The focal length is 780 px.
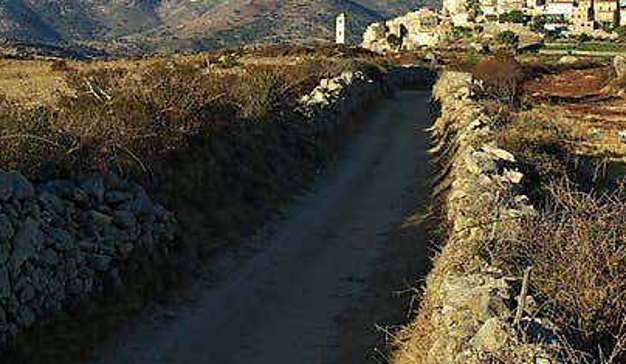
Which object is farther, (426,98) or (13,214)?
(426,98)

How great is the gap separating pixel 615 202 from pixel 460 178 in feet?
14.3

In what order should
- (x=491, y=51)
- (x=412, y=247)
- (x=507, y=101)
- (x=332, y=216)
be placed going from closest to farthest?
(x=412, y=247) < (x=332, y=216) < (x=507, y=101) < (x=491, y=51)

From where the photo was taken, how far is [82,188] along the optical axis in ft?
33.8

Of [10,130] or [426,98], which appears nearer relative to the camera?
[10,130]

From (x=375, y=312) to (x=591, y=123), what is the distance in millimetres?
26151

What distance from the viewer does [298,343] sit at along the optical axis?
9.58 m

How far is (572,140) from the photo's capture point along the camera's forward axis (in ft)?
85.3

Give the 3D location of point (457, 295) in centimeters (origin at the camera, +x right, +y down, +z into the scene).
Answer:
(151, 120, 847)

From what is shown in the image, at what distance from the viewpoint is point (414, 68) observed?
59197 mm

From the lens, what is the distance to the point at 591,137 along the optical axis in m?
28.5

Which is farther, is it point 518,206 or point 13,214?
point 518,206

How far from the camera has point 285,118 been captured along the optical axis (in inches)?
854

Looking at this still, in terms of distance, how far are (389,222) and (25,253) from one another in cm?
840

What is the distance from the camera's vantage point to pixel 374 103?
124ft

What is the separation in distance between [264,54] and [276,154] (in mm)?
46074

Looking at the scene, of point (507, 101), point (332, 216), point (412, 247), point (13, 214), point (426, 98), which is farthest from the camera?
point (426, 98)

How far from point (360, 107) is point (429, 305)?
23726 mm

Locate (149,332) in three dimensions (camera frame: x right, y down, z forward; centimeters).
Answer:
(-205, 188, 964)

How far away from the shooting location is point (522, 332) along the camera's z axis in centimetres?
695

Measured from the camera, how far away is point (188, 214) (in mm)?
12882

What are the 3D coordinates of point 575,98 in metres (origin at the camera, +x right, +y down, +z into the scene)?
(15.06, -4.85, 46.83)

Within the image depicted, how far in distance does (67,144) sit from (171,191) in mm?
2619
